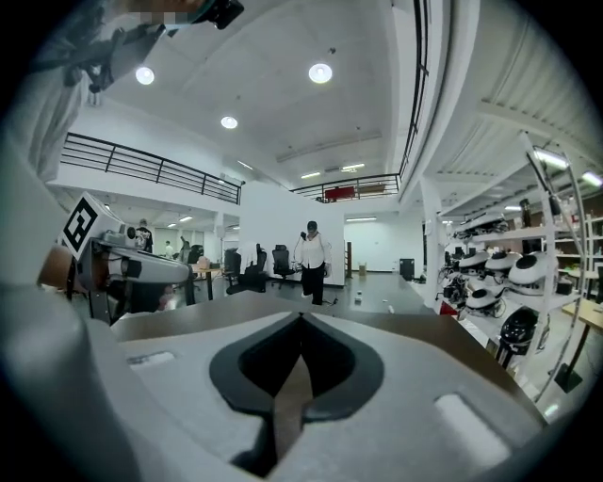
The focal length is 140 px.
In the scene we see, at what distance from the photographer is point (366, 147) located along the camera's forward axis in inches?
222.80

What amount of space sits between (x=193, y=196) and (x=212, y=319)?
4.722 m

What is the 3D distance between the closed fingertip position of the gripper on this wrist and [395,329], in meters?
0.548

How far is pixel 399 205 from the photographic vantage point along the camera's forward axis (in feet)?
13.508

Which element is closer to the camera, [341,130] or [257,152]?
[341,130]

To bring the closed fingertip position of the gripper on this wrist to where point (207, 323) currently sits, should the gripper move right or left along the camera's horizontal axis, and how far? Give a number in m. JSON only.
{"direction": "left", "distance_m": 0.373}

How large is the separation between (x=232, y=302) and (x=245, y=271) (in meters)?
1.657

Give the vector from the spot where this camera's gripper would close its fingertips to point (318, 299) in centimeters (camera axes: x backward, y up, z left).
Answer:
(-232.6, -92.8, -28.1)

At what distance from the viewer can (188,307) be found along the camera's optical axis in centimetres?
56.0

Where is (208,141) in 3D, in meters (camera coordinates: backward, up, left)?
(-4.003, 3.839, 3.519)

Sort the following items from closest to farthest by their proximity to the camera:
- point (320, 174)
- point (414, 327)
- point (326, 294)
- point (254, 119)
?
point (414, 327)
point (326, 294)
point (254, 119)
point (320, 174)

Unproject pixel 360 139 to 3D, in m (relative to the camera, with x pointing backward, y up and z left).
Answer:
(-5.224, 4.681, -2.523)

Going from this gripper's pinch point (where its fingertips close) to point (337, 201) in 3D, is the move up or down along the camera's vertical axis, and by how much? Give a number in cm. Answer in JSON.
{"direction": "up", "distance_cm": 171.5}

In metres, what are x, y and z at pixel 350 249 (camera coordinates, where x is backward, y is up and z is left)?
(-4.754, -0.175, -1.633)

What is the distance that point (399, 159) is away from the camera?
16.166ft

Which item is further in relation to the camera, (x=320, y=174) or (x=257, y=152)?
(x=320, y=174)

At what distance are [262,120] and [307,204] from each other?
12.905ft

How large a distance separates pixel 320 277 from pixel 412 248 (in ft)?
14.307

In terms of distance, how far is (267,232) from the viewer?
4463mm

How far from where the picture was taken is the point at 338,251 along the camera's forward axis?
3640 millimetres

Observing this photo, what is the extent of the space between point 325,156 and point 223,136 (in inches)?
191.79

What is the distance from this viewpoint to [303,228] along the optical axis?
157.65 inches

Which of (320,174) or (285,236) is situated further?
(320,174)

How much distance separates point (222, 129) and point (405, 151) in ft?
19.963

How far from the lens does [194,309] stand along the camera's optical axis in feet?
1.815

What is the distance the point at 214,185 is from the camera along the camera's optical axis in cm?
453.5

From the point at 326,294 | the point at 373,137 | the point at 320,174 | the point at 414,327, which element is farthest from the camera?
the point at 320,174
